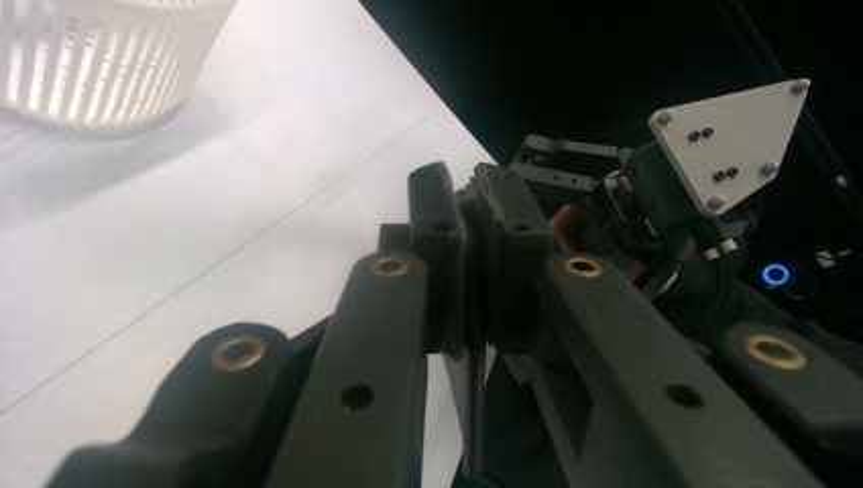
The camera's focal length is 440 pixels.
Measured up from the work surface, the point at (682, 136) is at 21.4 centimeters.
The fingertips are 17.4 centimeters off the work surface.
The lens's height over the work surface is 23.1 centimeters.
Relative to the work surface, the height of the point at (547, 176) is 14.7 centimeters.
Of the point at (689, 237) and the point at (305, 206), the point at (689, 237) is higher.
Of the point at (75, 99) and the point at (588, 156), the point at (588, 156) is higher.
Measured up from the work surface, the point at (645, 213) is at 17.7 centimeters.
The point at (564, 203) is 14.5 centimeters above the work surface.
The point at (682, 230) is 18.6 centimeters above the work surface.
